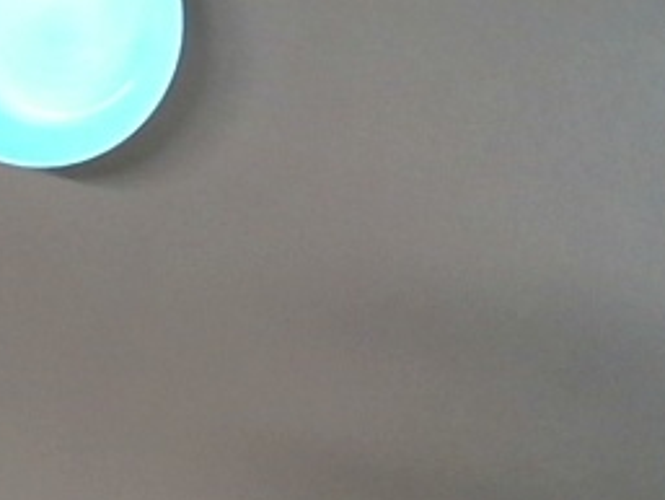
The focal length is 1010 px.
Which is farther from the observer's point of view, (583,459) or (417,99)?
(583,459)

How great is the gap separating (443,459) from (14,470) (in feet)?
0.695

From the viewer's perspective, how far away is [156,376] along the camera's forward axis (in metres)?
0.477

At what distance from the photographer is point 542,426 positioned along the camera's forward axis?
49.5cm

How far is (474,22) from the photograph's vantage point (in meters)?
0.455

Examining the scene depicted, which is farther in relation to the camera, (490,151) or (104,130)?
(490,151)

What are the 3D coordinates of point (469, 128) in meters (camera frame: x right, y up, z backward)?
(0.059, 0.054, -0.464)

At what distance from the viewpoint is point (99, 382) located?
0.475 metres

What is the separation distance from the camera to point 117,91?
0.440 meters

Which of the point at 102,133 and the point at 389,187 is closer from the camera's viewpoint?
the point at 102,133

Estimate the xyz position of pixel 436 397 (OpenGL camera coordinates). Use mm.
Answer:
(48, -71, -488)

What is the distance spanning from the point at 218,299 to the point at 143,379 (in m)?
0.054

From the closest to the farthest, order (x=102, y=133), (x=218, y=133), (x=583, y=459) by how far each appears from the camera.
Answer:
(x=102, y=133) → (x=218, y=133) → (x=583, y=459)

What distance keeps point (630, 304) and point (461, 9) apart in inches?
6.14

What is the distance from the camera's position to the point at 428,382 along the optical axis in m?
0.487

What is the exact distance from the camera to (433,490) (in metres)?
0.498

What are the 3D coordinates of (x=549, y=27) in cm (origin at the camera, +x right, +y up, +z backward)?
(9.2, 9.6, -45.8)

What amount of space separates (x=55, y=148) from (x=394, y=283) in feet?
0.548

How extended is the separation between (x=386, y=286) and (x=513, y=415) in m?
0.088

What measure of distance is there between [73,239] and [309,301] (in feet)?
0.375

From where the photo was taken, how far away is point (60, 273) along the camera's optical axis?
463mm

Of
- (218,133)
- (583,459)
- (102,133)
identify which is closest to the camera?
(102,133)

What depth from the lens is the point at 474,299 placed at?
480mm
